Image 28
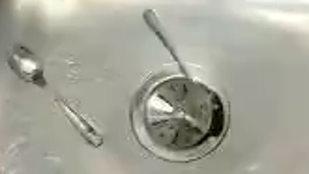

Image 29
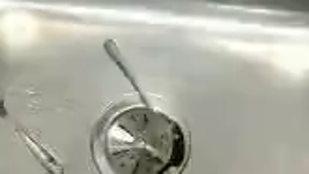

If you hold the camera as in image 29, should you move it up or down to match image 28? down
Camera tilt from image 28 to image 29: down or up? up
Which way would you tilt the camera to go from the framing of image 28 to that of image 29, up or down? up
